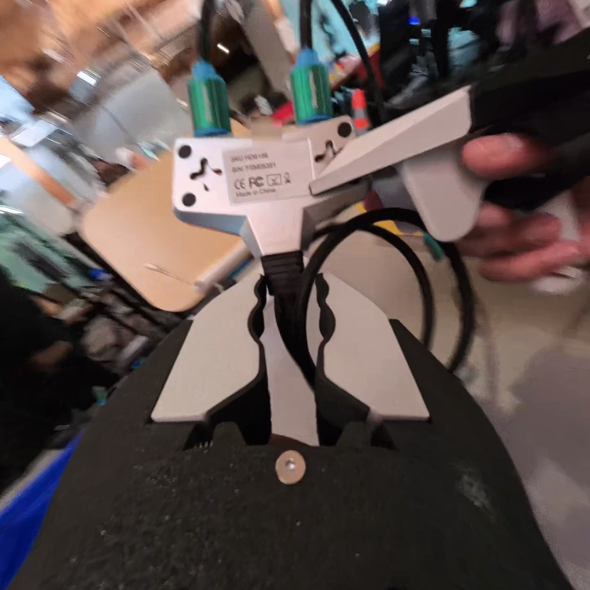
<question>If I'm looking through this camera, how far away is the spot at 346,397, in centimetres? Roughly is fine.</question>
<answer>about 7 centimetres</answer>
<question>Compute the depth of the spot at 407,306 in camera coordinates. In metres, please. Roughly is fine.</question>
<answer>about 0.32 metres</answer>
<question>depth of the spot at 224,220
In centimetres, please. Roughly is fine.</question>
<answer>about 12 centimetres</answer>
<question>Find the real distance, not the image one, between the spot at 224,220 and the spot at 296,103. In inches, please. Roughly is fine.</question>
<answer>about 3 inches</answer>
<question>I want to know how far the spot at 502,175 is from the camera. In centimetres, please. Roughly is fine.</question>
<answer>about 10 centimetres</answer>
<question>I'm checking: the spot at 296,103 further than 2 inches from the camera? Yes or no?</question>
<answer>yes</answer>
